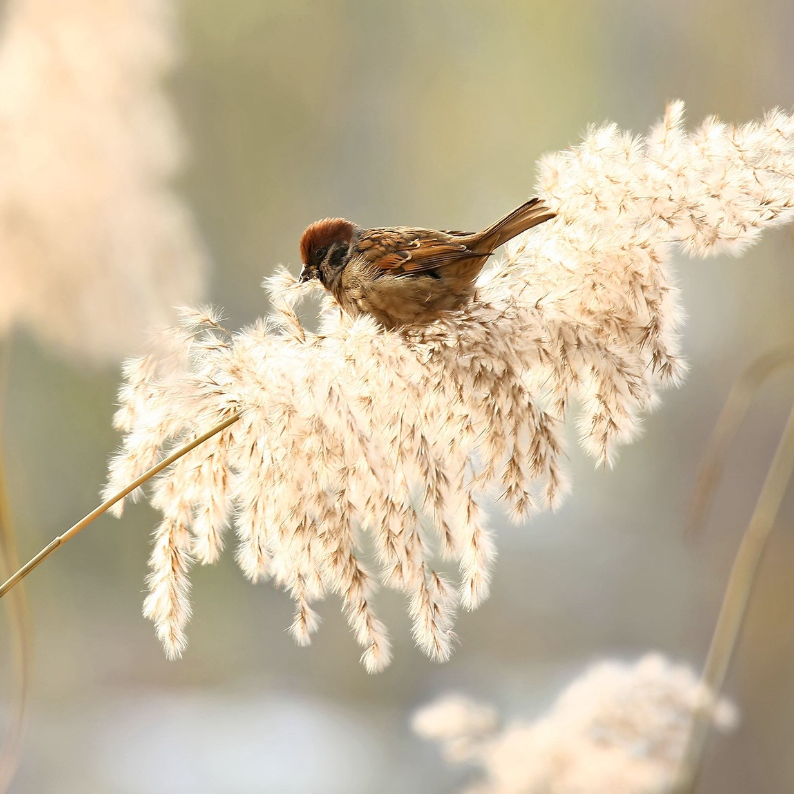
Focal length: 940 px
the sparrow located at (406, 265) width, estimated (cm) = 5
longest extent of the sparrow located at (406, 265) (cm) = 13
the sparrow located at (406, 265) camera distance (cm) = 48
